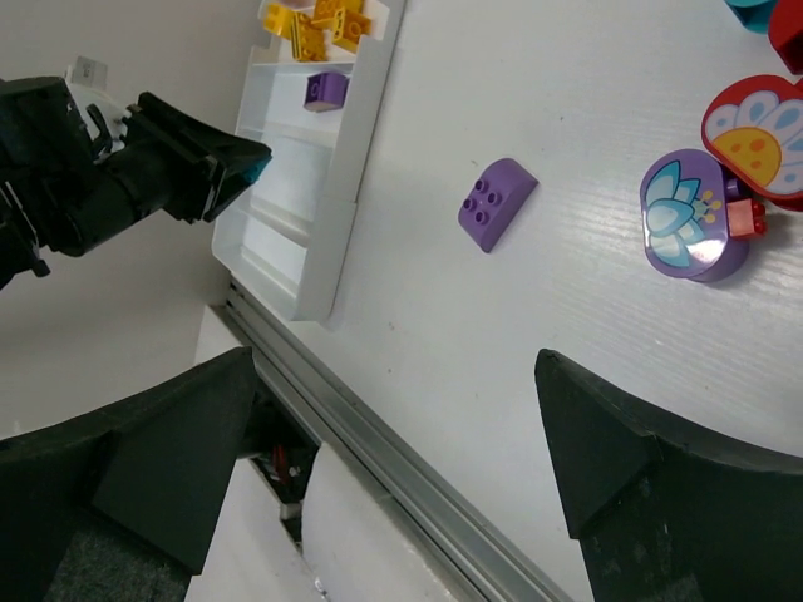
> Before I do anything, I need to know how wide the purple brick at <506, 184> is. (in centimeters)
4 cm
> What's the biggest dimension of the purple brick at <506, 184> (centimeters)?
6 cm
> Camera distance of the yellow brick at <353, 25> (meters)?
0.48 m
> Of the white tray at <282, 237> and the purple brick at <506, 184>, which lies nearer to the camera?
The purple brick
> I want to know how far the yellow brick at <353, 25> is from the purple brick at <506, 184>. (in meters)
0.27 m
